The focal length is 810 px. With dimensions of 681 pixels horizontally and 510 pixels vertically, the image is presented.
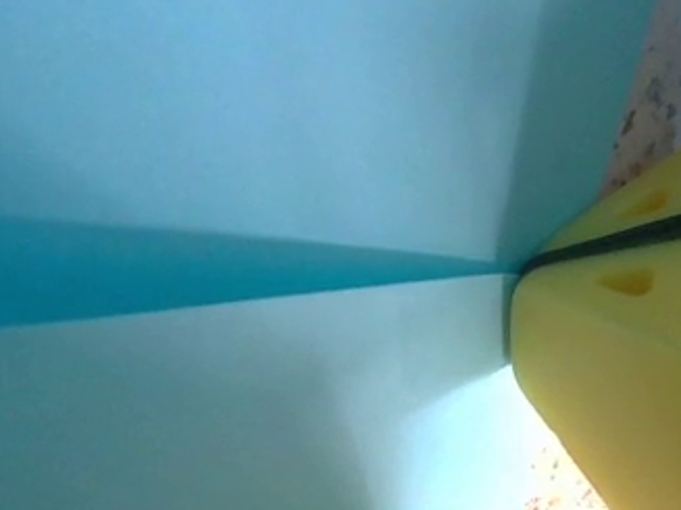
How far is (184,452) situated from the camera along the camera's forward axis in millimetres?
71

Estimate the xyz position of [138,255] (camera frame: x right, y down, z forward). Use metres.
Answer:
(-0.015, 0.000, 0.063)

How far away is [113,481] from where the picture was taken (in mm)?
67

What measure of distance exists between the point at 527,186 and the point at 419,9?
0.024 metres

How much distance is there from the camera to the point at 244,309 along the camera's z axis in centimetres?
7.0

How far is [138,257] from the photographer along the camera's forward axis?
63 millimetres

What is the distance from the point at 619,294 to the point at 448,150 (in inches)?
0.83

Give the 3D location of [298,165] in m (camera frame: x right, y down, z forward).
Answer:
(-0.003, -0.007, 0.069)

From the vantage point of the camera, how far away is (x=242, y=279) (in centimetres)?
6.9

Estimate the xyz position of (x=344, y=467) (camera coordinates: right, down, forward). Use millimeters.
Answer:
(0, 22, 83)

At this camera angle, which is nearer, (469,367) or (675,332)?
(675,332)

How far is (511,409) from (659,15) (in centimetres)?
4.8

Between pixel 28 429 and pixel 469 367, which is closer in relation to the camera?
pixel 28 429

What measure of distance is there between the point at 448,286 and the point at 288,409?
0.021 metres

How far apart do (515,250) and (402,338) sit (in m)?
0.017

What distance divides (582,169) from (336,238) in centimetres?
3.3

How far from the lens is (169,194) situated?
6.3 centimetres

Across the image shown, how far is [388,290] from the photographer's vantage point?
3.10 inches

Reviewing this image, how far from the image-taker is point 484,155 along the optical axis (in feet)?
0.264

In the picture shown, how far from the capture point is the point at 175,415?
0.226 ft
